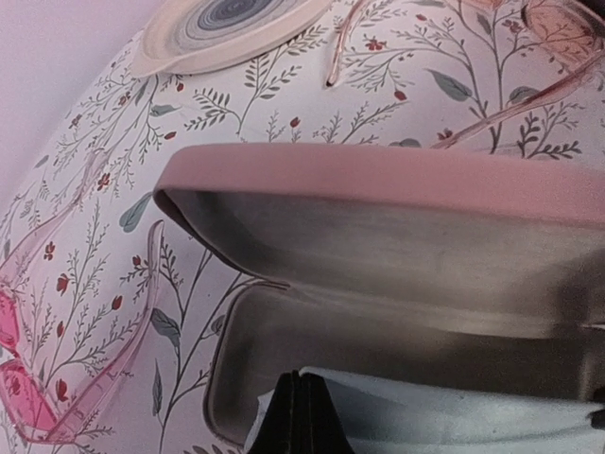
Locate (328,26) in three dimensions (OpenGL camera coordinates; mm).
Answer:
(21, 143, -206)

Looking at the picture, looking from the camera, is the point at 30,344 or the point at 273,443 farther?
the point at 30,344

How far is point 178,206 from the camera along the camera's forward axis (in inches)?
3.42

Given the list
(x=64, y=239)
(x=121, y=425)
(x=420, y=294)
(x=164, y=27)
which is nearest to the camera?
(x=420, y=294)

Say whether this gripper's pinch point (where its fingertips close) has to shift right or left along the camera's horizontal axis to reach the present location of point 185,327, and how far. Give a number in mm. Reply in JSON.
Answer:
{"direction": "left", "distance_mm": 56}

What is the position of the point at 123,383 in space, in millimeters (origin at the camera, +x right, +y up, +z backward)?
(-95, -87, -142)

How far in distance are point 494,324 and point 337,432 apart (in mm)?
71

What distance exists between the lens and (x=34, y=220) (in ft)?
0.735

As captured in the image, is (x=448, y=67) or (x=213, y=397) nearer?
(x=213, y=397)

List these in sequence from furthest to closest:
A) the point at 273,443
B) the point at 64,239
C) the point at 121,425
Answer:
the point at 64,239 → the point at 121,425 → the point at 273,443

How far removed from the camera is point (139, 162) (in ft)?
0.664

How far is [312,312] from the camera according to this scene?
0.122 m

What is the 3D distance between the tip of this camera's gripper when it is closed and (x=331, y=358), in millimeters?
28

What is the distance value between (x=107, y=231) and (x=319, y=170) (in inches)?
7.14

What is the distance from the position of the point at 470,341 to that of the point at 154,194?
4.66 inches

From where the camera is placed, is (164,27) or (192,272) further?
(164,27)

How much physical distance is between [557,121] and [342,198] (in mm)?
160

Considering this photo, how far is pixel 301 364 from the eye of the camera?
0.121 m

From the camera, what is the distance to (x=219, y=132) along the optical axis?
0.189 m

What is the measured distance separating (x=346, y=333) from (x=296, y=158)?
0.081m

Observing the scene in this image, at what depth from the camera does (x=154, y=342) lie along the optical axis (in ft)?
0.479

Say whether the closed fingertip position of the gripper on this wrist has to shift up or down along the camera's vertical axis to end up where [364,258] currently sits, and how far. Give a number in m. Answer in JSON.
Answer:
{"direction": "up", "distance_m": 0.040}

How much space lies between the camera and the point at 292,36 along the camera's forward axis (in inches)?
8.03

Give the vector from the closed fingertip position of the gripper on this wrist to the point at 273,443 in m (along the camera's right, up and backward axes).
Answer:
(-0.006, 0.005, 0.036)

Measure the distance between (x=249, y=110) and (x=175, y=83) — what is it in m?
0.090

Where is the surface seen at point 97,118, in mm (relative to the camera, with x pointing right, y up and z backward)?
(-187, 96, -249)

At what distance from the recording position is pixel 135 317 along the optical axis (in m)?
0.155
